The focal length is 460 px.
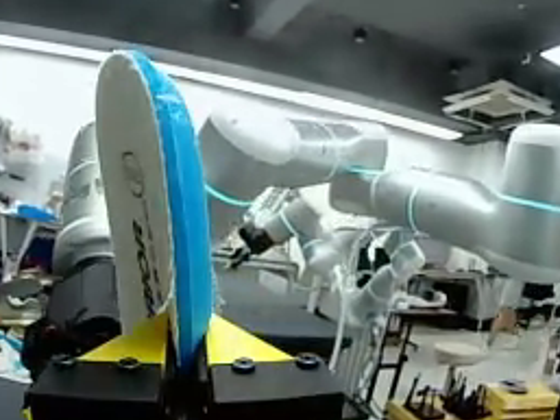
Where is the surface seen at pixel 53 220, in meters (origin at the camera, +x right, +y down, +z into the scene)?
(-2.129, 0.144, 4.005)

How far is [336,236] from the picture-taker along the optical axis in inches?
60.23

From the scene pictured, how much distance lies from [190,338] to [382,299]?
1940mm

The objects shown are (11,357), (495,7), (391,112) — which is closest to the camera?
(11,357)

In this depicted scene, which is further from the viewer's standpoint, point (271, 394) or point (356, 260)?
point (356, 260)

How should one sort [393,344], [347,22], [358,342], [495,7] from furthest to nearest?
[347,22] → [495,7] → [393,344] → [358,342]

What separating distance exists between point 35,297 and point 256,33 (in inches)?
153.10

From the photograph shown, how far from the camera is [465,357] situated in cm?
266.4

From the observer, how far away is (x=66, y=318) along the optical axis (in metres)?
0.306

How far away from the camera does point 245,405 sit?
3.10 inches

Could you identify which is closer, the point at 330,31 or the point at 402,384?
the point at 402,384

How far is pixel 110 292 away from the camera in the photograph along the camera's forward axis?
33.8cm

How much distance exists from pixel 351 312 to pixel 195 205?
2003mm

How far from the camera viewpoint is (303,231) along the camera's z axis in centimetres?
156.6

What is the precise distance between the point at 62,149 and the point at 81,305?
15.315 ft

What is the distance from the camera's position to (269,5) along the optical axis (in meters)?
3.773

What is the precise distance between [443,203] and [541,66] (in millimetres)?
4973

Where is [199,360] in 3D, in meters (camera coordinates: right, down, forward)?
(-0.017, 0.034, 0.099)

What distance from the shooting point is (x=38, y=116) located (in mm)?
4328

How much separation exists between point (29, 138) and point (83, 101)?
2.365 ft

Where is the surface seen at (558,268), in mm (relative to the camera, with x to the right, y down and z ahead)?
(333, 79, 473)

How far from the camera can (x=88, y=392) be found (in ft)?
0.242

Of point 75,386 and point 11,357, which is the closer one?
point 75,386
